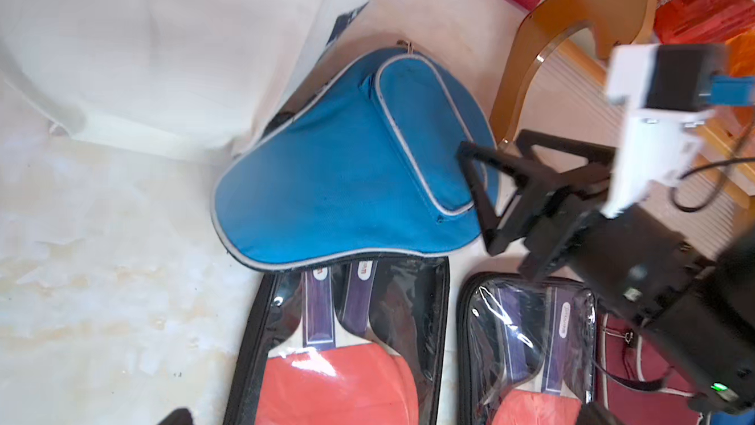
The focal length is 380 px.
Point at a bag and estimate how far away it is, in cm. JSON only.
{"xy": [350, 183], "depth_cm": 31.4}
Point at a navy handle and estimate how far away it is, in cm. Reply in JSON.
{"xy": [320, 317], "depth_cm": 31.7}
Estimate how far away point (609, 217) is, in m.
0.227
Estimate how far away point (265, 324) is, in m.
0.305
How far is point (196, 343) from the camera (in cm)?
30.0
